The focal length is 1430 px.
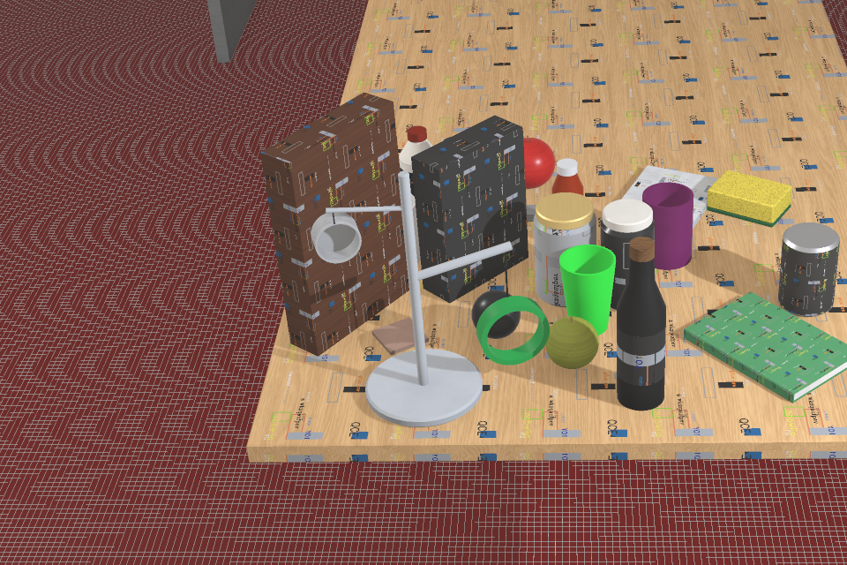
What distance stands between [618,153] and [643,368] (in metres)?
0.673

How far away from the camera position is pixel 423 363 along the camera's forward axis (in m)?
1.841

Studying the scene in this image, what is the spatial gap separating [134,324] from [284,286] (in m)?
1.699

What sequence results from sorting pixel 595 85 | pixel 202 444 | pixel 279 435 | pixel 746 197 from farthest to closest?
pixel 202 444, pixel 595 85, pixel 746 197, pixel 279 435

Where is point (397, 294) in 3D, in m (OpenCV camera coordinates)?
(-0.037, 0.017, 2.051)

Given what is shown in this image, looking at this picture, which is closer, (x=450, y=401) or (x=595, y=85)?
(x=450, y=401)

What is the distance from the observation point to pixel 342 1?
16.861ft

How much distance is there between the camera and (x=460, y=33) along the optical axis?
9.201 feet

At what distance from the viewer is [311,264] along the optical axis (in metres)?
1.881

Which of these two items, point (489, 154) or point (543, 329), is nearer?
point (543, 329)

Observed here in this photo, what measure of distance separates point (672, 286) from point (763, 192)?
24.4cm

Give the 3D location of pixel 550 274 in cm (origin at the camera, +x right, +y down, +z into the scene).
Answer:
(17.5, -1.2, 197.8)

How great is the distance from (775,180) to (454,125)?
1.845ft

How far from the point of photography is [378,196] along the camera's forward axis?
76.66 inches

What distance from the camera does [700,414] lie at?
1793 mm

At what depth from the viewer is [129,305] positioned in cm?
361.3

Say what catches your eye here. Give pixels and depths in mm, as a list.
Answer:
- can (808, 269): 1899 mm
- cup (588, 283): 1885 mm

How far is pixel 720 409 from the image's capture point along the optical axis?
179.8 centimetres
